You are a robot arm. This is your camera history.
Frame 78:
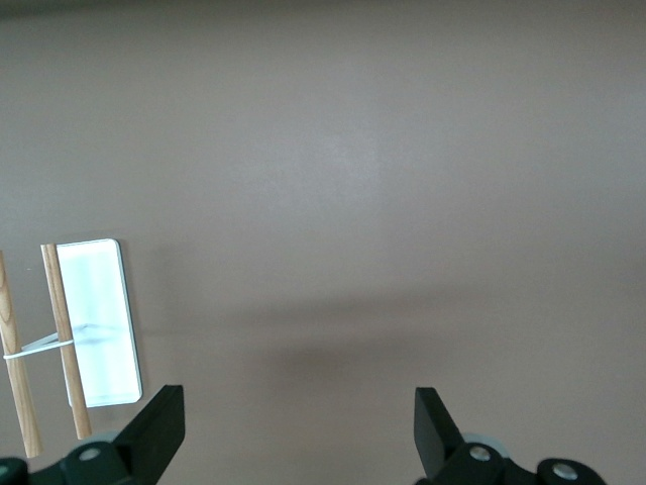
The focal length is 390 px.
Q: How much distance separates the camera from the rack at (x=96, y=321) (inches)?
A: About 22.3 inches
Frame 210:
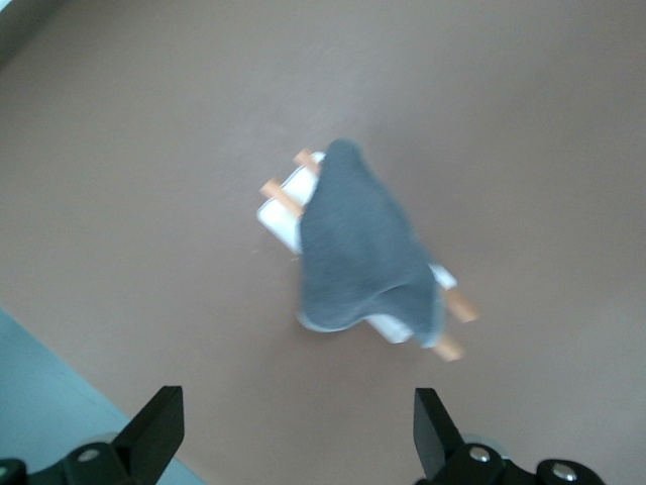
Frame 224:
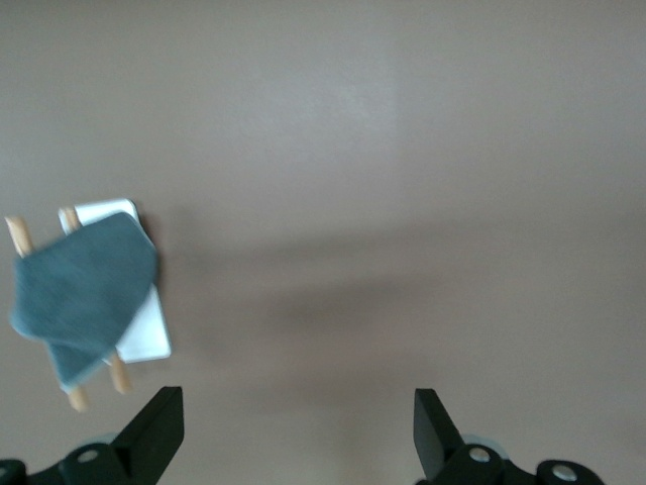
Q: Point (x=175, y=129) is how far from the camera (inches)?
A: About 20.6 inches
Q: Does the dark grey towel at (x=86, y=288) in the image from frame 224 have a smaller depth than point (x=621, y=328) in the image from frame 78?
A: Yes
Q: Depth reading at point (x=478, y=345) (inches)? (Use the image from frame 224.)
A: About 23.6 inches
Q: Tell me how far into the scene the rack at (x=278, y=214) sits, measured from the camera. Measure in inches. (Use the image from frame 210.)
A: About 18.4 inches
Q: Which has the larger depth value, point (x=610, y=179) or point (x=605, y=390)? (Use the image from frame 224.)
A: Point (x=605, y=390)
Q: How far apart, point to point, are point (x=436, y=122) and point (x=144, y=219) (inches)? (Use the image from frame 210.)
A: About 14.4 inches
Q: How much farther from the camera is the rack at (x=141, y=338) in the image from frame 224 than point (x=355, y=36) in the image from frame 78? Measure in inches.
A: 3.3 inches
